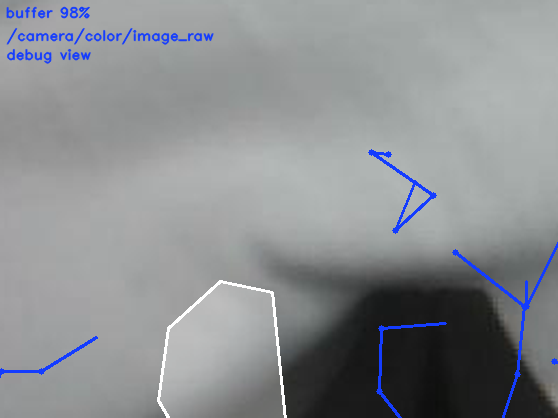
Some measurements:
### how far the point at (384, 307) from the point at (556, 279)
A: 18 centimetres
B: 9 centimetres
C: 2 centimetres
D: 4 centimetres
C

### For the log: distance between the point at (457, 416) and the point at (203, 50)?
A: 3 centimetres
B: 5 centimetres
B

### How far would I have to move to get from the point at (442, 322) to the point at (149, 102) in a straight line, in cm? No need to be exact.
4 centimetres

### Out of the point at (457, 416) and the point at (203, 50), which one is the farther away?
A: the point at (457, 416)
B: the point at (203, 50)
B

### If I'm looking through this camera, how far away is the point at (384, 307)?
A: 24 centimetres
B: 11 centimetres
B

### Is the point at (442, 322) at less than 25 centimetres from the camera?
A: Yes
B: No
A

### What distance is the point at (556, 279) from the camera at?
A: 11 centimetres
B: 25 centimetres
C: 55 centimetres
A

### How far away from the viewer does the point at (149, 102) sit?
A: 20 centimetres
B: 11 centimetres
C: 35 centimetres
B

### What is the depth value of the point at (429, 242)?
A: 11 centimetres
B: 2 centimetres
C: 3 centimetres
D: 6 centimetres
A

